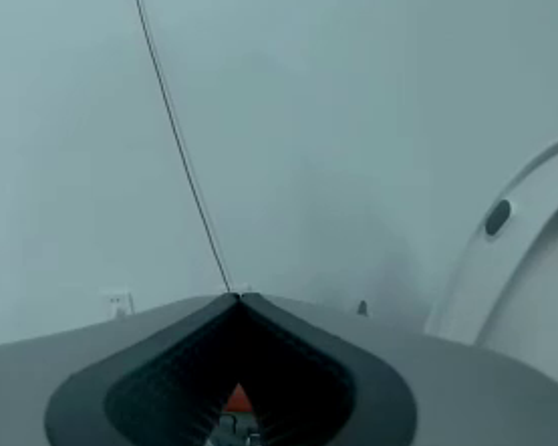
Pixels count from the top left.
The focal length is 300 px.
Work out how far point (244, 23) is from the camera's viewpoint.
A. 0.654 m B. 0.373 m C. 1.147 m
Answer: A.
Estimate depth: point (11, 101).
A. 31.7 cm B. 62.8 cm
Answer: B.
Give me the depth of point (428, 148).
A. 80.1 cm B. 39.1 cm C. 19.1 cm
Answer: A.
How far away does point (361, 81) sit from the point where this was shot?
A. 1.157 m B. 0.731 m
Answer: B.
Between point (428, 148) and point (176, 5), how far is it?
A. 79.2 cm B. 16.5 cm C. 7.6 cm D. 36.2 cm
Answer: A.
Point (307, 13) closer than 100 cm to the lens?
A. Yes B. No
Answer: A.
